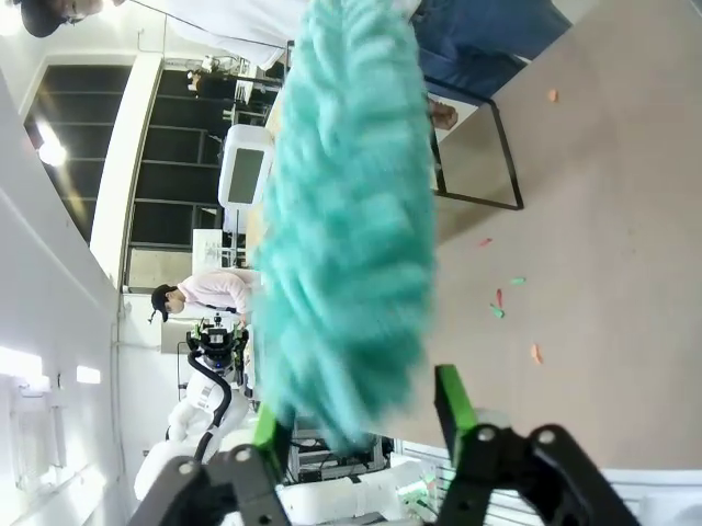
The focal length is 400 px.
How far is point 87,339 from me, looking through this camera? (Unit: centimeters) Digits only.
360

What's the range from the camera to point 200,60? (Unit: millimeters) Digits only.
5217

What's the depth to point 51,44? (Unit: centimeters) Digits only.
384

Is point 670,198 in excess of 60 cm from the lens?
nope

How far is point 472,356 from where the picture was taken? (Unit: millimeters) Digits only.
644

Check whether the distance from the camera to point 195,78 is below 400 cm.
nope

